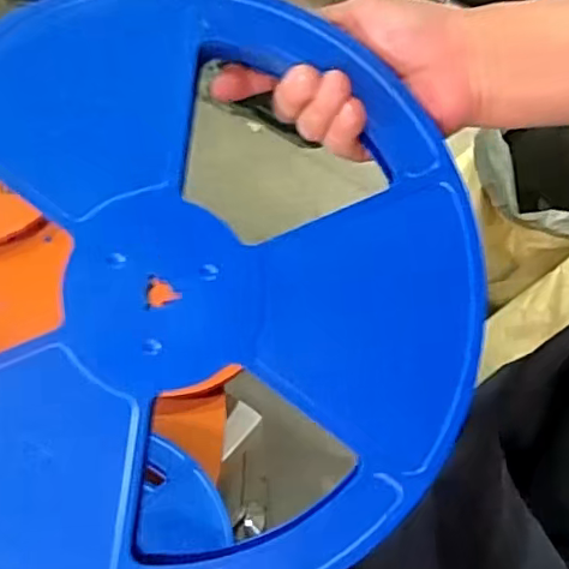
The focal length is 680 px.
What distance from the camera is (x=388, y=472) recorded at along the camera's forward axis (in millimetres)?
337

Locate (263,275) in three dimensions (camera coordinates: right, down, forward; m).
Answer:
(-0.011, -0.004, 0.350)

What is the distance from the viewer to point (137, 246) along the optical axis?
0.350m

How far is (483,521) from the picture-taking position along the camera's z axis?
15.82 inches

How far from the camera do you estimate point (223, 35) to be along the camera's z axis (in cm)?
36.1

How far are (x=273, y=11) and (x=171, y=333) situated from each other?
17.5cm

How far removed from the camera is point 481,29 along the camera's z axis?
1.194ft

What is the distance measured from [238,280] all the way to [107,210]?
0.256 feet

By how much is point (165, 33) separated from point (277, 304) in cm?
15.5

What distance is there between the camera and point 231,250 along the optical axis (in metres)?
0.350

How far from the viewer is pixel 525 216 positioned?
3.808ft

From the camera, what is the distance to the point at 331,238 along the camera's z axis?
0.355 m

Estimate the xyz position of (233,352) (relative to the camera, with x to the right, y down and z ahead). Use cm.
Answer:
(-2.7, 3.5, 34.6)

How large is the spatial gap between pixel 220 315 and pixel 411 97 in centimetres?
15.1

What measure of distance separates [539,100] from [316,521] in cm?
24.6

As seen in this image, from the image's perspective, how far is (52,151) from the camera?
1.180ft

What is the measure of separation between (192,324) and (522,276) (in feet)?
3.693

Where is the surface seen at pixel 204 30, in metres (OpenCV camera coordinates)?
(-0.042, -0.131, 0.360)
